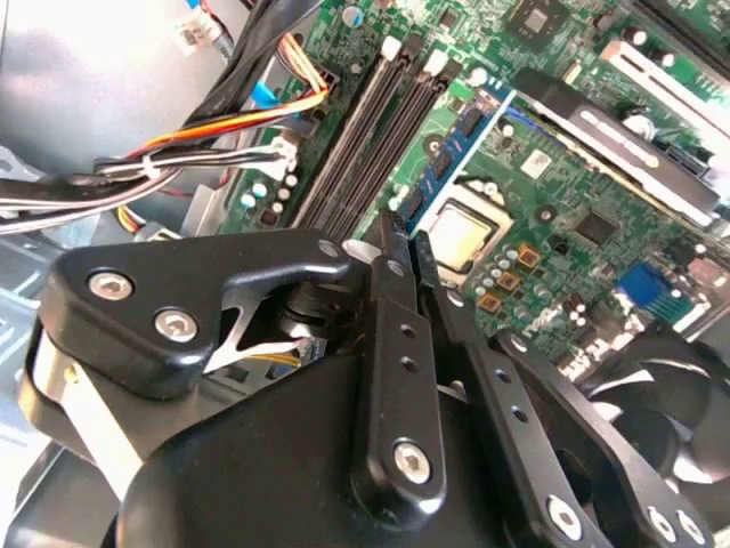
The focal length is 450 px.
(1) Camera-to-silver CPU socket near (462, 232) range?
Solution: 10.0in from the camera.
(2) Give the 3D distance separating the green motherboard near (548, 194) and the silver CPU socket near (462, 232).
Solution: It's about 2.0in.
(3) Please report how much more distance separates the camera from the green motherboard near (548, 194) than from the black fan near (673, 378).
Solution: My estimate is 1.4in.
